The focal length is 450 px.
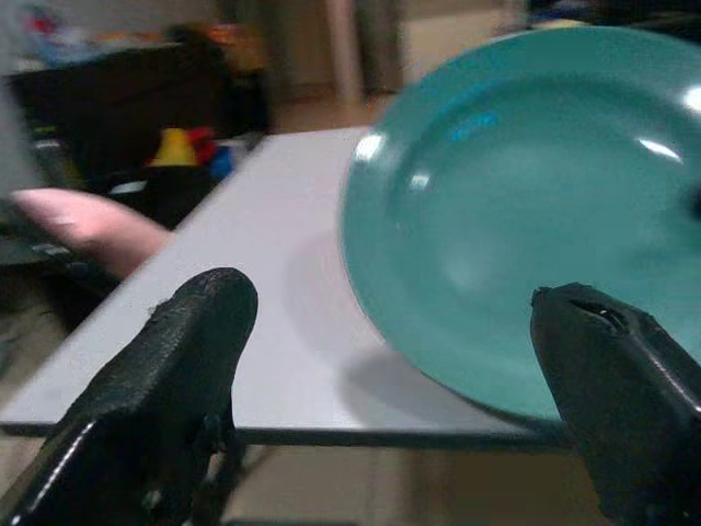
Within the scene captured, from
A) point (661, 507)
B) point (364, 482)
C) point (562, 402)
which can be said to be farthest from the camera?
point (364, 482)

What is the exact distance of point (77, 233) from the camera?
858 millimetres

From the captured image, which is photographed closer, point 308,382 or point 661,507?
point 661,507

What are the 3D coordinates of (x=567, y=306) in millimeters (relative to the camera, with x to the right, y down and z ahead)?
(41, 8, 85)

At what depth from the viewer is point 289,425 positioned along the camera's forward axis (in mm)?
254

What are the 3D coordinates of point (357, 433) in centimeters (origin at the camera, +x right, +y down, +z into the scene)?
(0.1, 9.3, 24.2)

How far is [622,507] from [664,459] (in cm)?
1.4

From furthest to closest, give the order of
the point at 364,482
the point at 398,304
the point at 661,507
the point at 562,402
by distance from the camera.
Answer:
the point at 364,482
the point at 398,304
the point at 562,402
the point at 661,507

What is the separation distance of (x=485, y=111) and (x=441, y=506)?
83.1cm

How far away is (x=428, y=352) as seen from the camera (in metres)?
0.216

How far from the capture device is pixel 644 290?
210mm

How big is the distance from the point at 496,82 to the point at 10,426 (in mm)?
372

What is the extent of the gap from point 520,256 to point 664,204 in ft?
0.248

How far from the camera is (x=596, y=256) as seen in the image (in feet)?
0.735

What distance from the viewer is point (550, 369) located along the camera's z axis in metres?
0.092

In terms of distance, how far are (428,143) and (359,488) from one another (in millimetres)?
828

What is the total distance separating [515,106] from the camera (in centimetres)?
25.3

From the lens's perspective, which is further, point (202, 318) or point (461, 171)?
point (461, 171)

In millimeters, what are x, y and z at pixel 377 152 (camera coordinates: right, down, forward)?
(12, -65, 258)

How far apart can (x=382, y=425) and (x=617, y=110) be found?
8.43 inches

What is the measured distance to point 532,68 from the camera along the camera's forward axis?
0.808 ft

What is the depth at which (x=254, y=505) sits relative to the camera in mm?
886

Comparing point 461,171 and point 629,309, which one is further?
point 461,171
